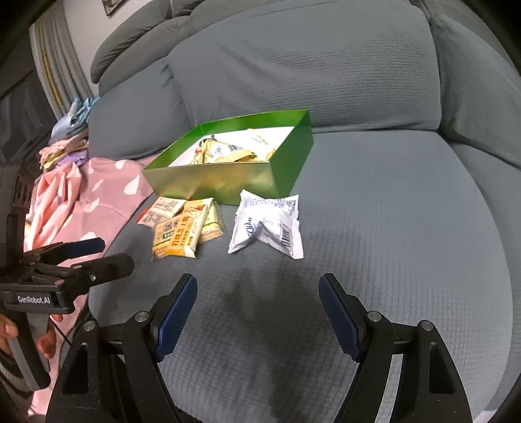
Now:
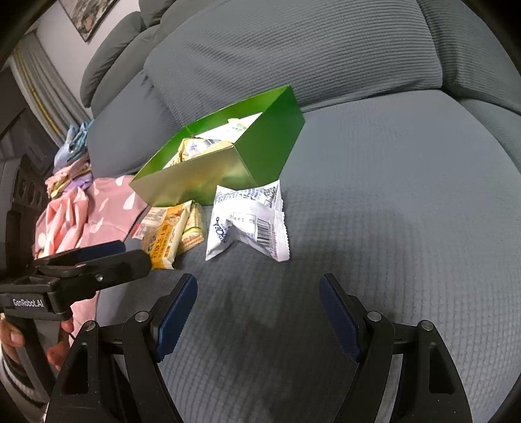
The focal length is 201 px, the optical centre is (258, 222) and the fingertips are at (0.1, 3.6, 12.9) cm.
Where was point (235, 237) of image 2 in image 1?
[257, 236]
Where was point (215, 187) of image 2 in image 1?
[237, 190]
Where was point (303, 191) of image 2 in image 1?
[314, 206]
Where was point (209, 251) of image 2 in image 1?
[235, 244]
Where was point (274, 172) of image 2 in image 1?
[289, 185]
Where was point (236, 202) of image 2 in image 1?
[267, 208]
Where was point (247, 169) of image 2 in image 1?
[273, 182]
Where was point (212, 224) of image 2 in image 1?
[242, 222]
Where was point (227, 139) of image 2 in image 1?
[247, 148]
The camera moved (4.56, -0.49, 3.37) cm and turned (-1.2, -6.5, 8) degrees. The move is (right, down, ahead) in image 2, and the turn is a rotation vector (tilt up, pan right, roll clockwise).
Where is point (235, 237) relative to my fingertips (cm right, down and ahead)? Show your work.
In image 1: (257, 236)
Lens distortion: small
Without the rotation = (257, 236) rotated by (1.2, 6.5, -8) degrees = (281, 230)
Disparity in x = 281 - 235 = 46 px
Pixels from centre = 281 - 258 = 23 px
Depth = (focal length * move right - pixels from centre * move ahead) / disparity = (201 * 4.56 - 23 * 3.37) / 46 = (916.56 - 77.51) / 46 = 839.05 / 46 = 18.2 cm
Right of the camera = (x - centre x) * depth / focal length = (235 - 258) * 18.2 / 201 = -2.1 cm
Down from the camera = (y - centre y) * depth / focal length = (237 - 222) * 18.2 / 201 = 1.4 cm
From the fingertips = (right, down, depth) - fingertips = (-2.1, 1.4, 18.2) - (0.1, 3.6, 12.9) = (-2.2, -2.2, 5.3) cm
Between the fingers? no
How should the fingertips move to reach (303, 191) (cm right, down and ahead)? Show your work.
In image 1: (314, 206)
Lens distortion: small
Without the rotation = (314, 206) rotated by (1.2, 6.5, -8) degrees = (336, 191)
Disparity in x = 336 - 303 = 33 px
Pixels from centre = 336 - 258 = 78 px
Depth = (focal length * move right - pixels from centre * move ahead) / disparity = (201 * 4.56 - 78 * 3.37) / 33 = (916.56 - 262.86) / 33 = 653.7 / 33 = 19.8 cm
Right of the camera ≈ 4.6 cm
Down from the camera ≈ -3.1 cm
From the fingertips = (right, down, depth) - fingertips = (4.6, -3.1, 19.8) - (0.1, 3.6, 12.9) = (4.5, -6.7, 6.9) cm
Between the fingers? no
